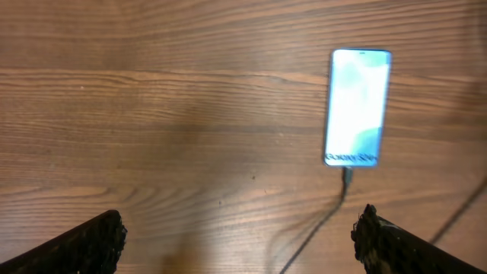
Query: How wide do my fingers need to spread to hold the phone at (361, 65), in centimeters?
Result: Maybe 7.5 cm.
